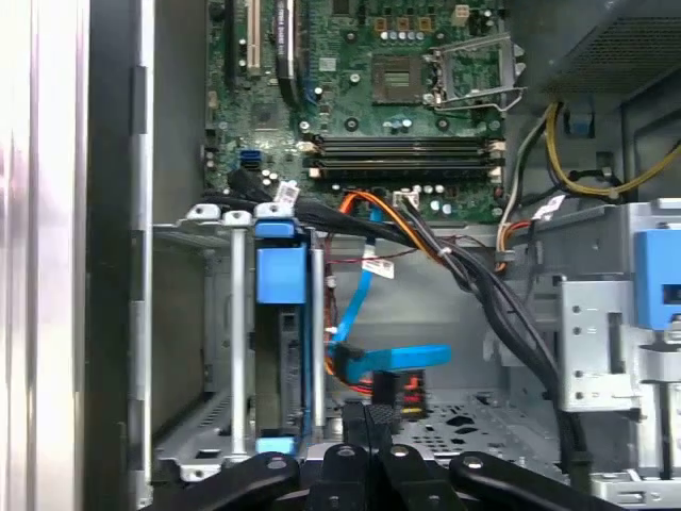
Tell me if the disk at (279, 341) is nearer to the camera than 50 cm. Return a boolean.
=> True
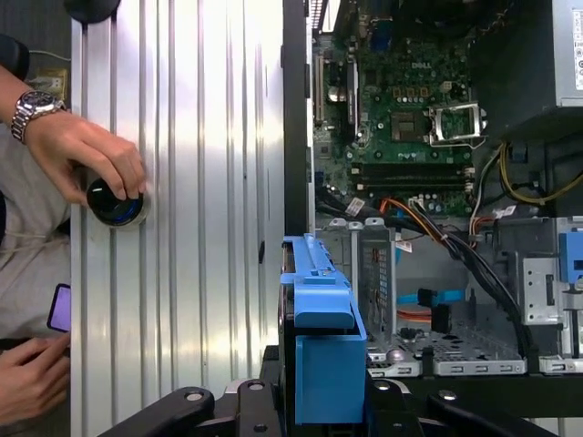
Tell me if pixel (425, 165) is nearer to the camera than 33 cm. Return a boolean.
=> False
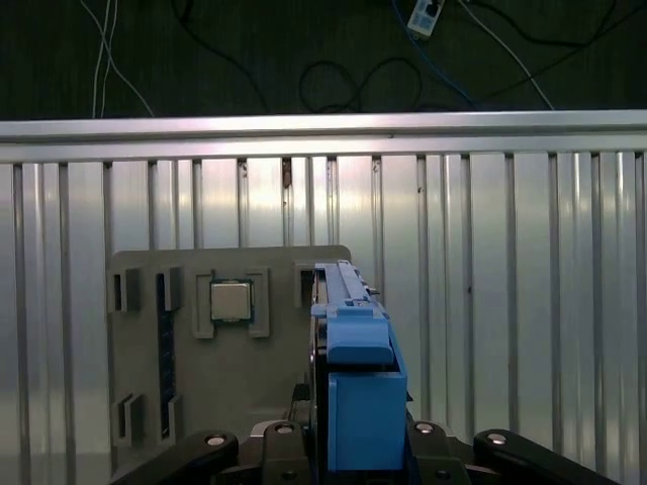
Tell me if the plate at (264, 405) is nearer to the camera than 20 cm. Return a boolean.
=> False
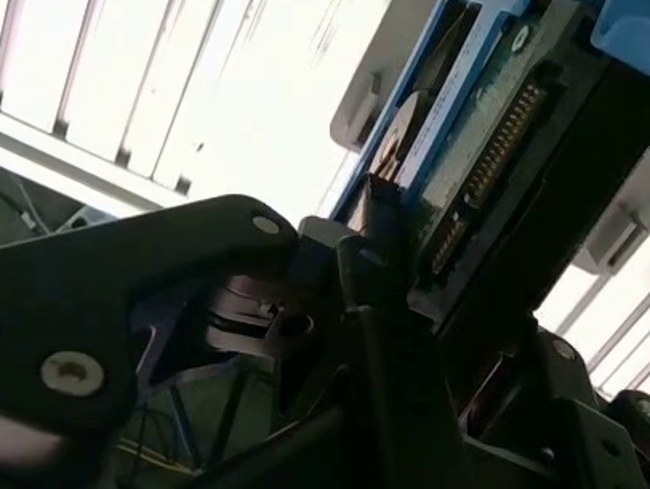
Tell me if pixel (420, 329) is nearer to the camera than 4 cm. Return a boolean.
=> False
